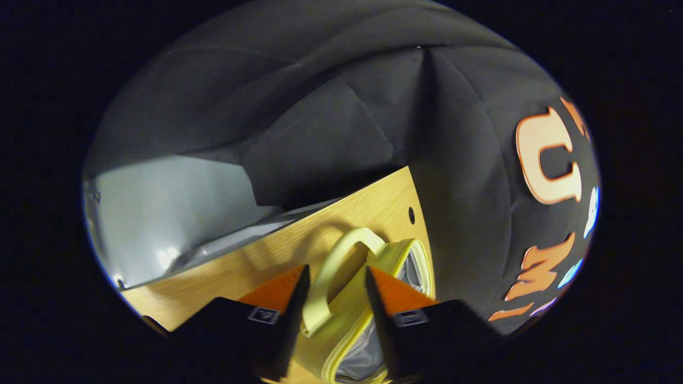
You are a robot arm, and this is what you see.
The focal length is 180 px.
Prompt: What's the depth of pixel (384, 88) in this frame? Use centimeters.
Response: ~45.6 centimeters.

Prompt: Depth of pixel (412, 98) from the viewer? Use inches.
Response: ~17.4 inches.

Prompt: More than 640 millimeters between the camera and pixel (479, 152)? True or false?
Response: False.

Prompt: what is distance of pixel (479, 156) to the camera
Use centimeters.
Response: ~38.7 centimeters.

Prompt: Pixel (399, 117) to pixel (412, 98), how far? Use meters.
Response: ~0.091 meters.

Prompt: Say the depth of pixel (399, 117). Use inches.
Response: ~19.9 inches.

